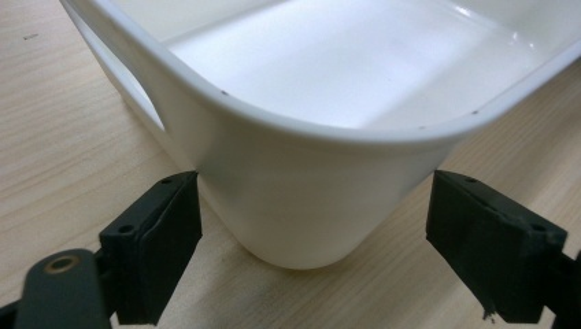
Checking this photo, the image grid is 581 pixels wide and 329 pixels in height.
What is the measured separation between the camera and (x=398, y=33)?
0.224m

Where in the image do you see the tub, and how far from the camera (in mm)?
(302, 199), 70 mm

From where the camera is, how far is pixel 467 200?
7.3 cm

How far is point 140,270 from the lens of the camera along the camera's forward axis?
0.062m

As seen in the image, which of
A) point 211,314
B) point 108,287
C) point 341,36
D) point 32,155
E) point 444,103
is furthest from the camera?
point 341,36

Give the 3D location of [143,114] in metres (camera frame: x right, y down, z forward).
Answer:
(-0.071, -0.024, 0.142)

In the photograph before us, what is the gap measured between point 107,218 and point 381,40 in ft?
0.680

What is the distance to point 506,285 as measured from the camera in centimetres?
6.3

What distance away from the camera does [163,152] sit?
0.156 metres

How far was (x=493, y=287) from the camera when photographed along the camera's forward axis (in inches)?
2.61

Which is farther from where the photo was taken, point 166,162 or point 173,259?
point 166,162

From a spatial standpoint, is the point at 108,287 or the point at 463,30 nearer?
the point at 108,287

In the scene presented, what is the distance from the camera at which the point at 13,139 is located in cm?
15.4

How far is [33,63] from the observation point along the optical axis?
0.615 feet

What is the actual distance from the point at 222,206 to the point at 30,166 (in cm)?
11.7

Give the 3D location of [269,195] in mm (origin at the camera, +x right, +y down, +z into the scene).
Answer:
(-5, 7, 72)

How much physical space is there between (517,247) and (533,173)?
135mm

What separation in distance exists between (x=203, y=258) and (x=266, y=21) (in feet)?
0.575
